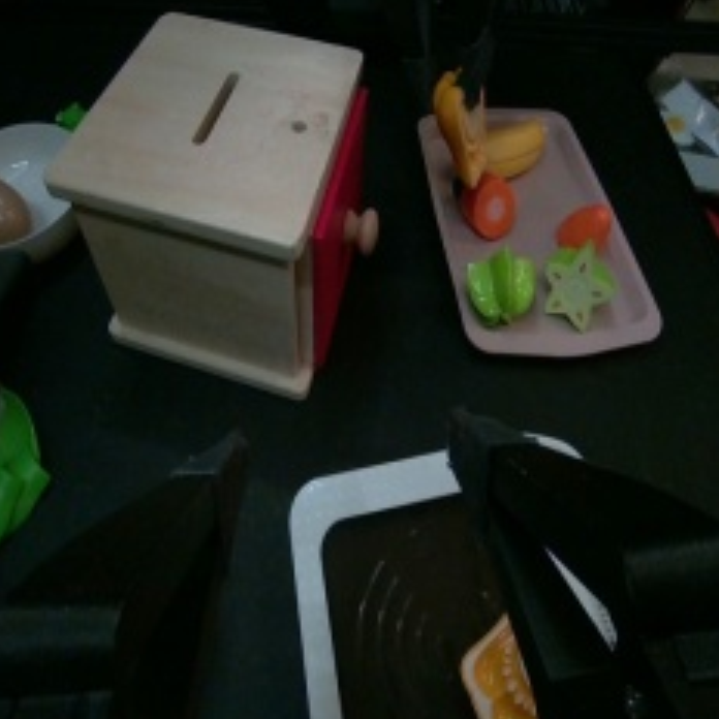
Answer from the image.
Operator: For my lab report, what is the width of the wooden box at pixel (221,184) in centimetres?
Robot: 15.4 cm
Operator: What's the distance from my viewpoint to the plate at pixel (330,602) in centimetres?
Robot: Approximately 27.9 cm.
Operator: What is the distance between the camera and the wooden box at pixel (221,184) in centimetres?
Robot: 26.9 cm from the camera.
